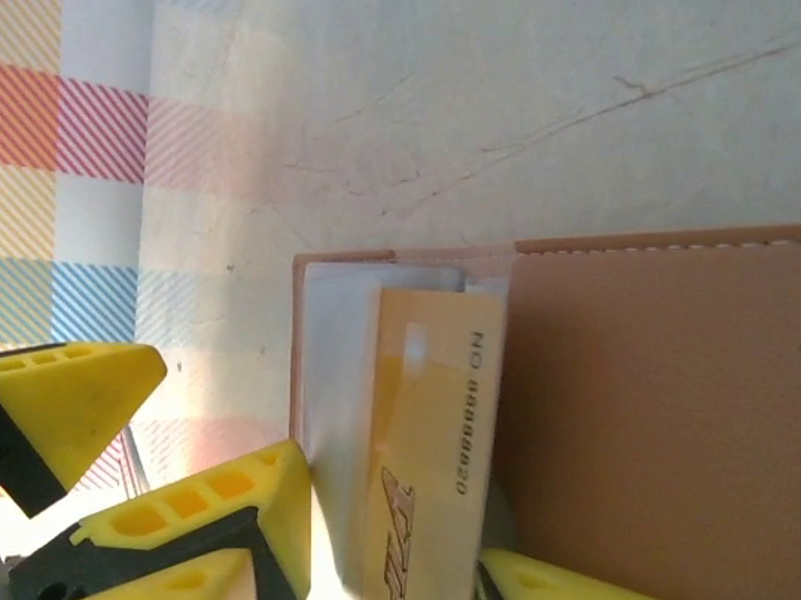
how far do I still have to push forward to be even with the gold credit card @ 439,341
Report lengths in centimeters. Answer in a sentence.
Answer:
The along-axis distance from the fingertips to the gold credit card @ 439,341 works out to 1.1 centimeters.
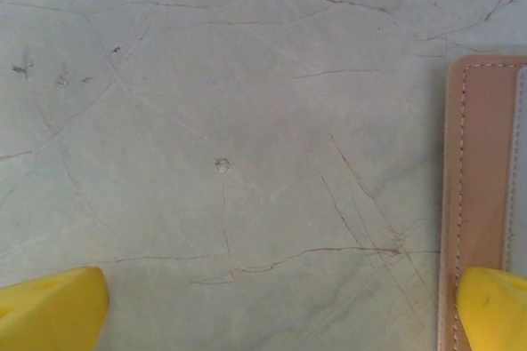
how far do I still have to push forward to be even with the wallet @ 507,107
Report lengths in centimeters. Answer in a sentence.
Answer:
The along-axis distance from the fingertips to the wallet @ 507,107 works out to 2.3 centimeters.
